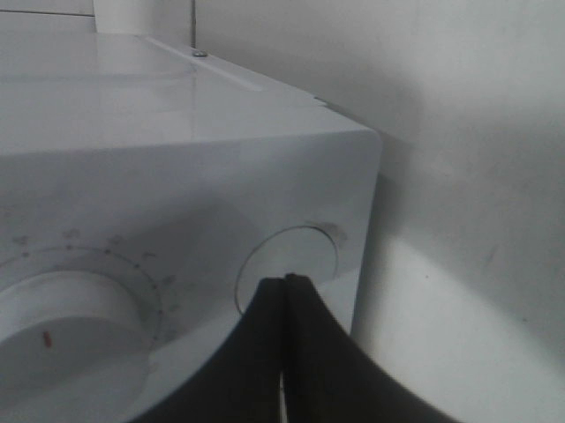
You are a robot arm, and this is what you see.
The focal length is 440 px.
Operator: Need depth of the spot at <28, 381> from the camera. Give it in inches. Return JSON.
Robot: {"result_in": 3.5}
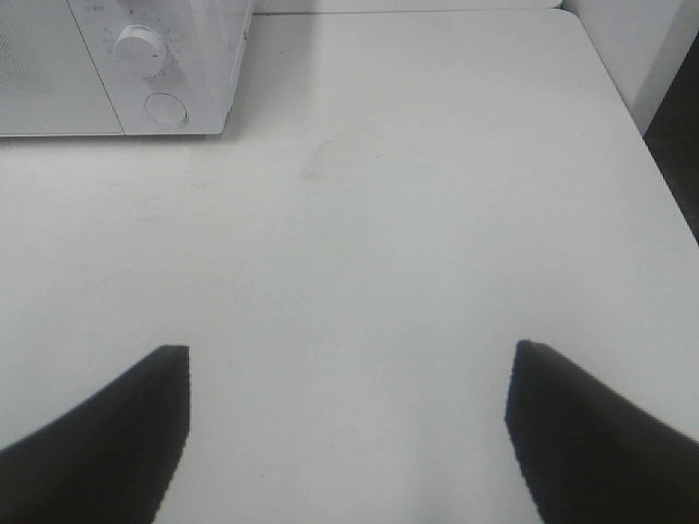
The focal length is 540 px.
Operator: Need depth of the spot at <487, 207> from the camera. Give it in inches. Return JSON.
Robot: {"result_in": 18.4}
